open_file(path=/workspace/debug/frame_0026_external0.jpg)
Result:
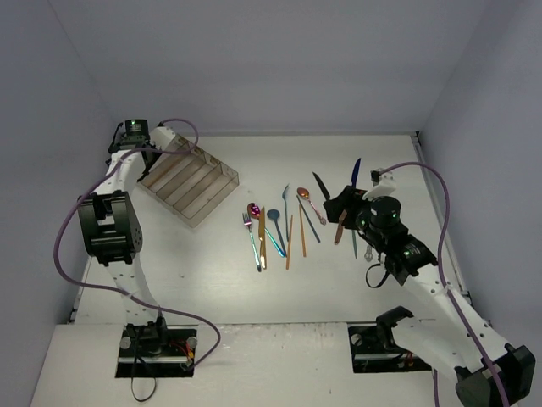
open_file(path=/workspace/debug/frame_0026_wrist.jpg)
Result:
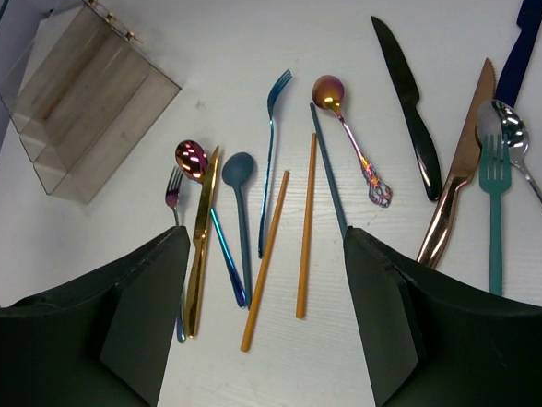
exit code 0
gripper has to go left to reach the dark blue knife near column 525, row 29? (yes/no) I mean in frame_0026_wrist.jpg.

No.

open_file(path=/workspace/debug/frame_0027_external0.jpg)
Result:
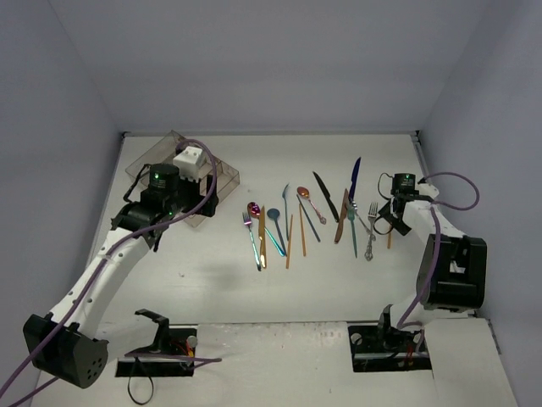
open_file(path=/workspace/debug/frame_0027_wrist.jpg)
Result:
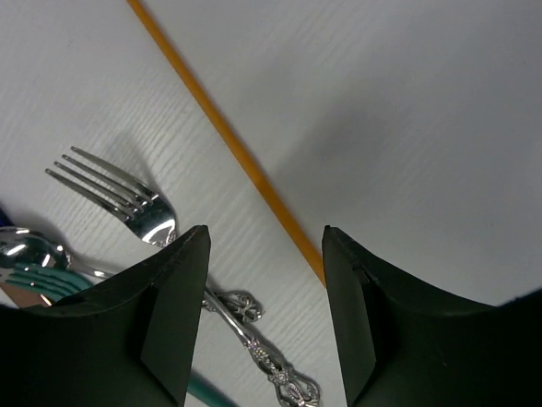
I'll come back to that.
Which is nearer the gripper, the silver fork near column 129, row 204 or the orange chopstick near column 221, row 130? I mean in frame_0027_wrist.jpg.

The orange chopstick.

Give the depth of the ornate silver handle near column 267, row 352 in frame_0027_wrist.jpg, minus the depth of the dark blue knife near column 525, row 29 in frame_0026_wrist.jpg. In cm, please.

-11.0 centimetres.

